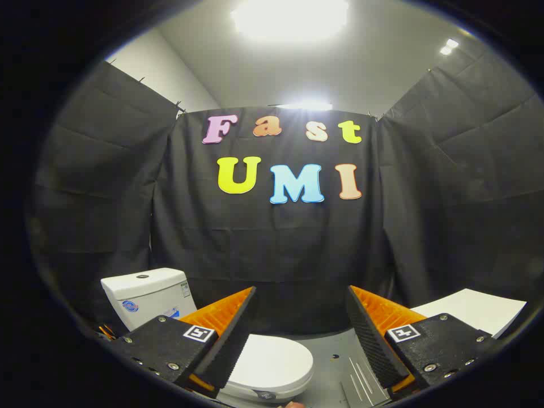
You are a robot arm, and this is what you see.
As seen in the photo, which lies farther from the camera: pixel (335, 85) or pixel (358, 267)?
pixel (335, 85)
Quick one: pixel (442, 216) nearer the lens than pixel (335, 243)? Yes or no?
yes
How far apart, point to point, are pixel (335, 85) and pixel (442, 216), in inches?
112.8 inches
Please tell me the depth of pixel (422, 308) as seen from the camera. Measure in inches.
12.8 inches
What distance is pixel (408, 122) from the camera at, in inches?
33.7 inches
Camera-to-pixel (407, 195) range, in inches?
34.9 inches
